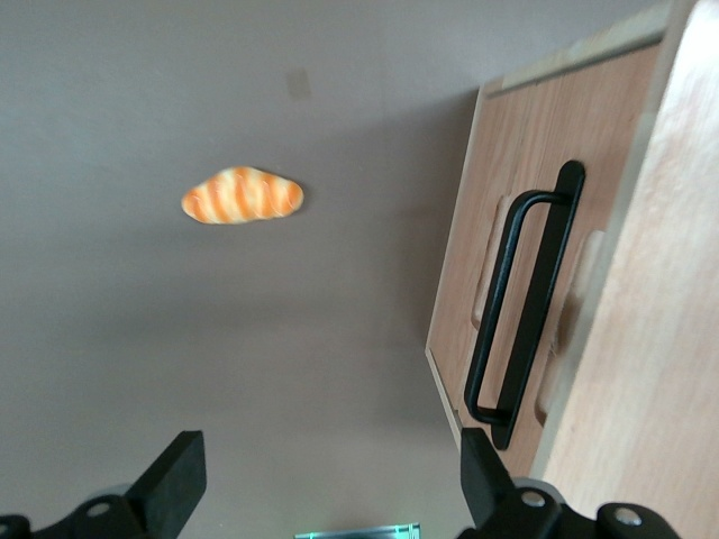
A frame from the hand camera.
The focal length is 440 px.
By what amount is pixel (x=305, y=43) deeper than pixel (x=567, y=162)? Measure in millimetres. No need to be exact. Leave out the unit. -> 206
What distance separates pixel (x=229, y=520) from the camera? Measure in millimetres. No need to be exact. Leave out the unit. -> 664
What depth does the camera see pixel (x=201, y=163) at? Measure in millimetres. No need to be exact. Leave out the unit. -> 512
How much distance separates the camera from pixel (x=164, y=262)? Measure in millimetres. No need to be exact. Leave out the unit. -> 546
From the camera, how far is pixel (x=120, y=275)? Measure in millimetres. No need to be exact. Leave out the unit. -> 550
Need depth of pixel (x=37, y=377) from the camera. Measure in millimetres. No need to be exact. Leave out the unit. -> 587
